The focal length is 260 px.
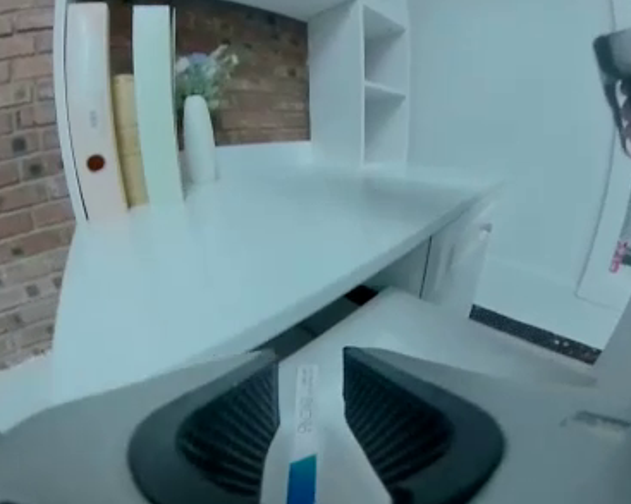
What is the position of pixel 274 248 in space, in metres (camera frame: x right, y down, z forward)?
(-0.039, -0.003, 0.243)

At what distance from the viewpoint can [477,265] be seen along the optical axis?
732 millimetres

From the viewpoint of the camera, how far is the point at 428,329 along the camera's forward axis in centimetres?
30.8

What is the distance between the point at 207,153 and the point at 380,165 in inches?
21.47

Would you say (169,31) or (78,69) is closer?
(78,69)

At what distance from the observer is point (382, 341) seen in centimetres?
29.1

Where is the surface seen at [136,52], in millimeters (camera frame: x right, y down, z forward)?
(-266, -295, 272)

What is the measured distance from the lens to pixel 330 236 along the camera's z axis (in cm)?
26.7

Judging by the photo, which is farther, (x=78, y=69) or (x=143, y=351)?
(x=78, y=69)

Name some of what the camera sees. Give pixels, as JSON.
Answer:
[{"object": "thin white stick", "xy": [298, 437]}]

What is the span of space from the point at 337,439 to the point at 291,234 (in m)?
0.196

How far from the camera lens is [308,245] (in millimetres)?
251

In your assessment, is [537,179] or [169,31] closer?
[169,31]

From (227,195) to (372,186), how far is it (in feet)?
0.917

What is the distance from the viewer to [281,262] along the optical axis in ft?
0.721

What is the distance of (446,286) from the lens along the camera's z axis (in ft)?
1.523

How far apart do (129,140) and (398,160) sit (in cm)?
87.6

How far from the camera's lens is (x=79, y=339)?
12.5 cm
